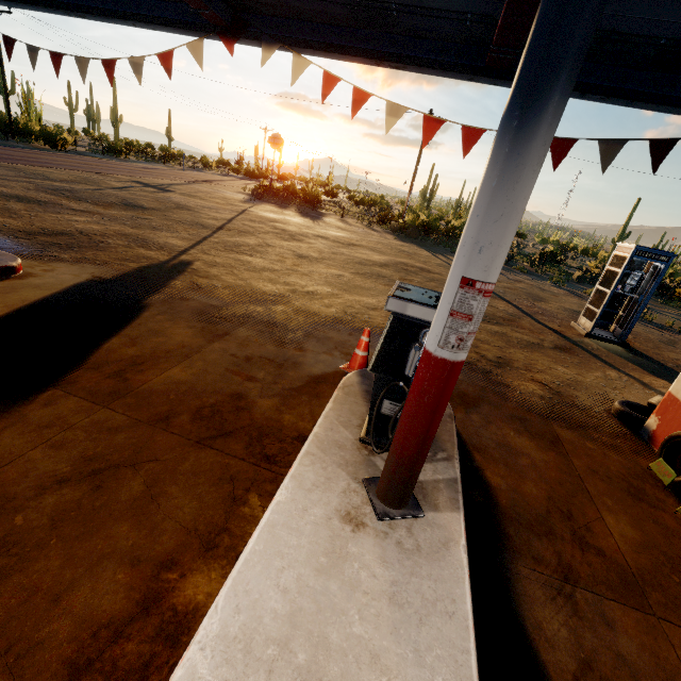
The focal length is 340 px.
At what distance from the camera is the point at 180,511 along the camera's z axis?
2.55 meters

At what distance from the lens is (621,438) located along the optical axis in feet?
16.6

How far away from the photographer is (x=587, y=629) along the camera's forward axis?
7.82ft

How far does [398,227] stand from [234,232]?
1570 centimetres

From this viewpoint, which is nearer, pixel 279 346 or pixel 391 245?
pixel 279 346

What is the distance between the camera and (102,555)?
218cm

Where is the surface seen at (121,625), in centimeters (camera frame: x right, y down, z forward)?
(-121, 157, 188)

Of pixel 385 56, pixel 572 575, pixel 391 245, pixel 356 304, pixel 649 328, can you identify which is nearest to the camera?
pixel 572 575

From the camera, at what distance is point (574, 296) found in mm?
17062

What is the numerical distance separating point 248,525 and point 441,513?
5.04 ft

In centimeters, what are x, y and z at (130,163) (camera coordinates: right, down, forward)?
(-1871, -1577, 3031)

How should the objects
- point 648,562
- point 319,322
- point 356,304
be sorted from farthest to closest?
point 356,304
point 319,322
point 648,562

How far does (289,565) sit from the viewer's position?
2164 millimetres

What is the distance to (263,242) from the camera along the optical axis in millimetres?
12344

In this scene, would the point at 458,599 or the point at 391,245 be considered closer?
the point at 458,599

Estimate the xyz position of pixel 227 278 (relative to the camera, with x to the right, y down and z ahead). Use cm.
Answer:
(-267, -147, 803)

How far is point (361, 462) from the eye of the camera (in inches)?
123

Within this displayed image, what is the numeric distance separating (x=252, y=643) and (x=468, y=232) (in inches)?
98.3

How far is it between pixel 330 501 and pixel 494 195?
7.83 feet

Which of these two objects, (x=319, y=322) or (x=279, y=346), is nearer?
(x=279, y=346)

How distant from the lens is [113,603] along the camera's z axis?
1961 mm

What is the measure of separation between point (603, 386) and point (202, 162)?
55.5 meters

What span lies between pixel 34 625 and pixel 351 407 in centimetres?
285
